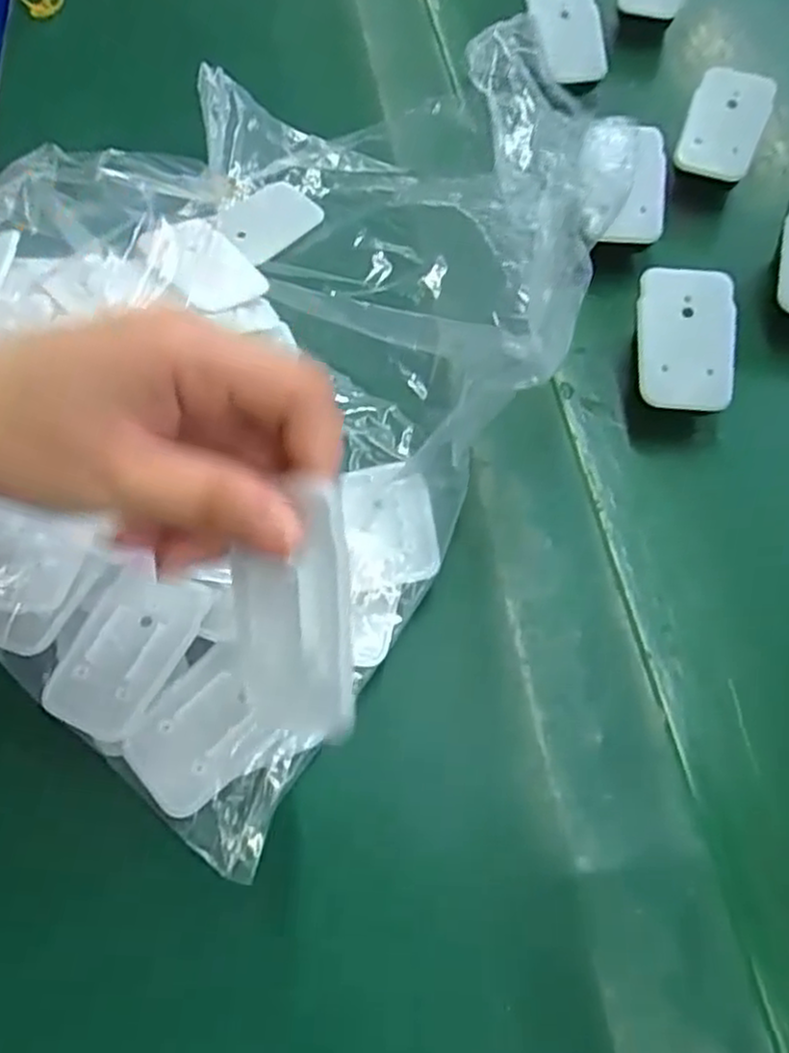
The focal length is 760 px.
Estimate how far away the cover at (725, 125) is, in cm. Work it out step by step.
Opposite edges: (743, 72), (707, 178)
Physical size ≈ 6.1 cm
Size in the image = √((743 - 707)² + (178 - 72)²) = 112 px
Depth = focal length · physical size / size in the image = 760 · 6.1 / 112 = 41.4 cm
